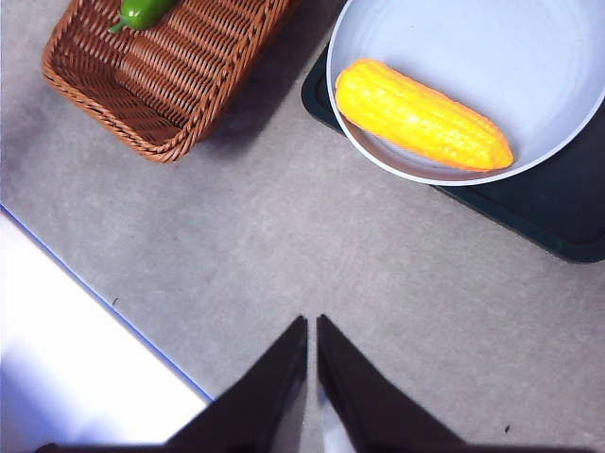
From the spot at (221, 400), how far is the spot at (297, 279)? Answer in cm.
27.6
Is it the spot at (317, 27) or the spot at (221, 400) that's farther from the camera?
spot at (317, 27)
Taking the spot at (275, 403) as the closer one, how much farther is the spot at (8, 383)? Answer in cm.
35.5
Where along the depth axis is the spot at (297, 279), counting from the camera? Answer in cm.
35.4
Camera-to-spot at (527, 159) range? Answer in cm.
29.2
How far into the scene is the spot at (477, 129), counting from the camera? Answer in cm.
29.0
